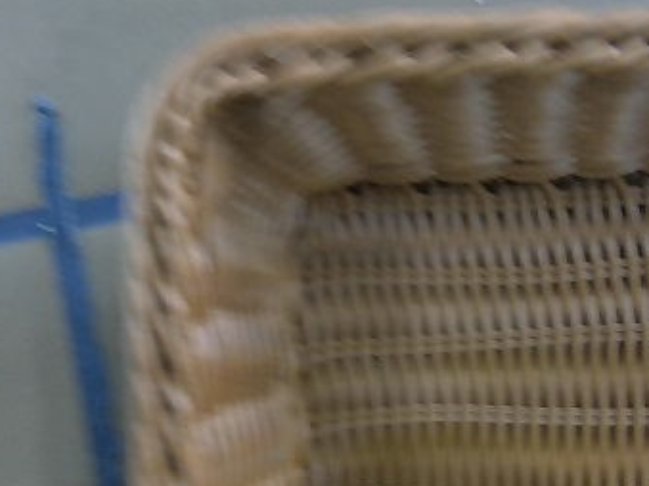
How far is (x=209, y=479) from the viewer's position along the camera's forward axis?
221 mm

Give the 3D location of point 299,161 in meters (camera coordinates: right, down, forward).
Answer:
(-0.007, -0.023, 0.255)

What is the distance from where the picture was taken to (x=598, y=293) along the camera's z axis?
0.273m

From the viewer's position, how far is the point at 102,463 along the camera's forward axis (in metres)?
0.280

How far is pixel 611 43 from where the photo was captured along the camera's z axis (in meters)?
0.220

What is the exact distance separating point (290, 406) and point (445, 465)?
51mm

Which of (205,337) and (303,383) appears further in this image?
(303,383)

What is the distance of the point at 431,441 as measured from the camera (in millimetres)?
273

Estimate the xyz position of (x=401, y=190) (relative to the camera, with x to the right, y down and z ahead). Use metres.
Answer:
(0.024, -0.016, 0.277)

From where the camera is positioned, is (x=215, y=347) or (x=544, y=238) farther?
(x=544, y=238)

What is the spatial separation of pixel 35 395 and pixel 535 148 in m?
0.171

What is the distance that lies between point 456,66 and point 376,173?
55mm

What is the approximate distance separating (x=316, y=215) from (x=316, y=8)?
0.222ft

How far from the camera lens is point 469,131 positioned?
0.247 m

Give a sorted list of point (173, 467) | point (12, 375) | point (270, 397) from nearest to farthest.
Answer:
point (173, 467)
point (270, 397)
point (12, 375)

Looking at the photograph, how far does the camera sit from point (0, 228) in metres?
0.283

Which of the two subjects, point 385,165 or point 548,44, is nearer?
point 548,44

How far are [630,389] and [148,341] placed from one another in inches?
5.80

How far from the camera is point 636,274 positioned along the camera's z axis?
27.2 cm

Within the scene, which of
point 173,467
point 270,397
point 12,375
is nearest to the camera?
point 173,467

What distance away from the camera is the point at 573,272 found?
274 mm

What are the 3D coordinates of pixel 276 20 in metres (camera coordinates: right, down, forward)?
(-0.015, -0.072, 0.285)
